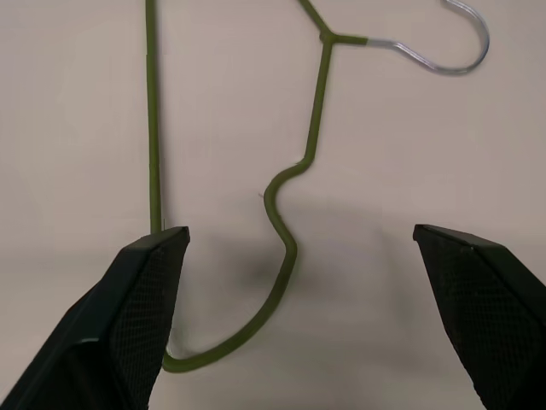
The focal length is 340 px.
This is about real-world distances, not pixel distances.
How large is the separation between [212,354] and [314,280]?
42 mm

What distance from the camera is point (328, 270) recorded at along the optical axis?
0.121 meters

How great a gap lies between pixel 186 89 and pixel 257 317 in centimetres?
9.5

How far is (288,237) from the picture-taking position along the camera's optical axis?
0.123 metres

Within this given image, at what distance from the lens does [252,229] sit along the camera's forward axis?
12.4cm

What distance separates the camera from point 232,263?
12.0 centimetres

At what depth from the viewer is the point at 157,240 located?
0.269 ft

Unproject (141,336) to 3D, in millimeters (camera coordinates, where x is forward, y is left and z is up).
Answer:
(66, 26, -26)

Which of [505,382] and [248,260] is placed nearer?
[505,382]

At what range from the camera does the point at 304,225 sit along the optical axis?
0.126 meters

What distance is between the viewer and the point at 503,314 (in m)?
0.064

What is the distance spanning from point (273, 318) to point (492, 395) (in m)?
0.064

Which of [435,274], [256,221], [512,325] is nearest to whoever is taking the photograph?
[512,325]

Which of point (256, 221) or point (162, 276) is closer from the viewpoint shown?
point (162, 276)

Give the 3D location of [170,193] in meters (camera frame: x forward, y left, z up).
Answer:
(0.127, 0.038, 0.005)

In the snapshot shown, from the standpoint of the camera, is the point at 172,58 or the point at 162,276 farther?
the point at 172,58

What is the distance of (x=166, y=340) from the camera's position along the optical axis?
0.081m

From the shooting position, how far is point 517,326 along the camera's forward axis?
6.0 centimetres

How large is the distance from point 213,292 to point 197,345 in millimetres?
17

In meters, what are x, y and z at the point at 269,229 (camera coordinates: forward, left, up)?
(0.125, 0.001, -0.009)

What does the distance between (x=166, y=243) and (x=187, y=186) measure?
50 mm

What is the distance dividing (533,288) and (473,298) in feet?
0.040

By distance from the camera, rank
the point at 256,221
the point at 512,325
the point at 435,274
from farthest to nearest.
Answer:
the point at 256,221 → the point at 435,274 → the point at 512,325
